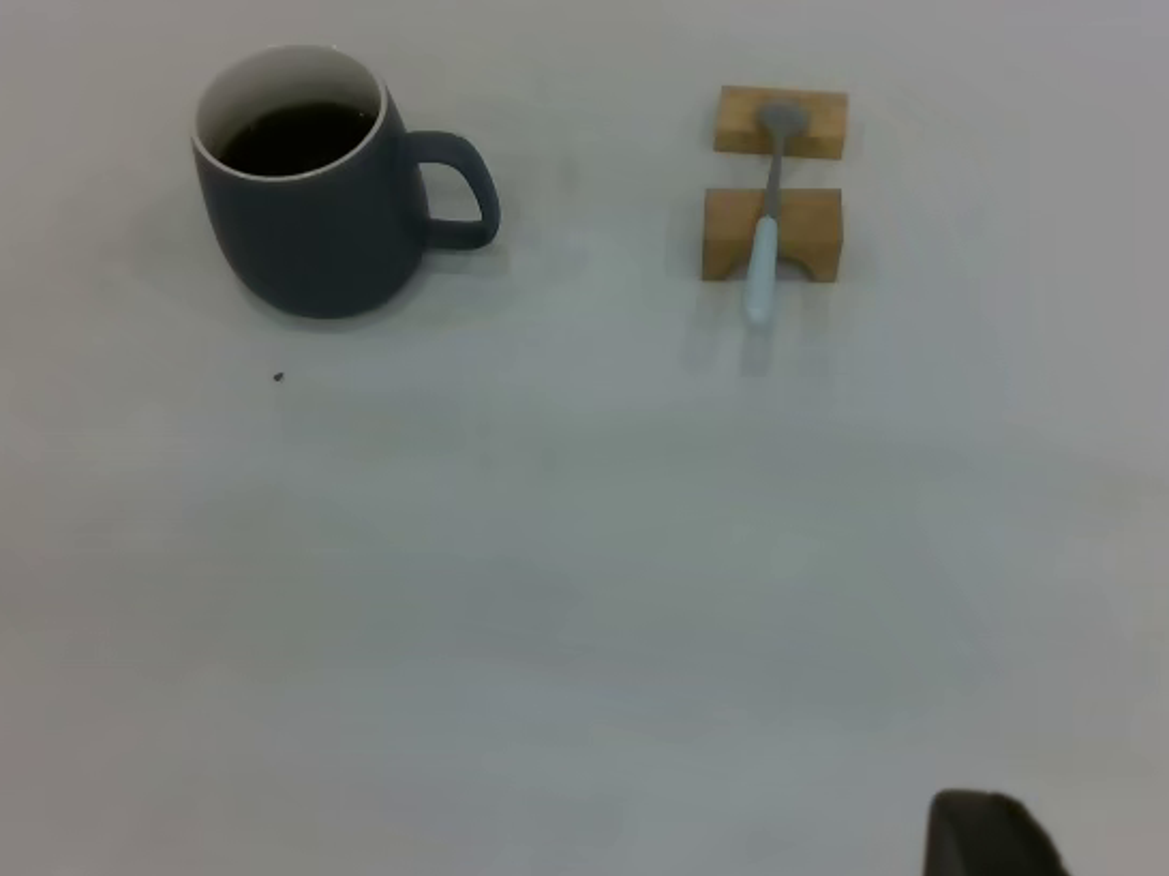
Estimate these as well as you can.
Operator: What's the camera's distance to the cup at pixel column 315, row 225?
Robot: 53.1 cm
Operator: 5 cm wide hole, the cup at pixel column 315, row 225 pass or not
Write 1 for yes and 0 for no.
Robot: 0
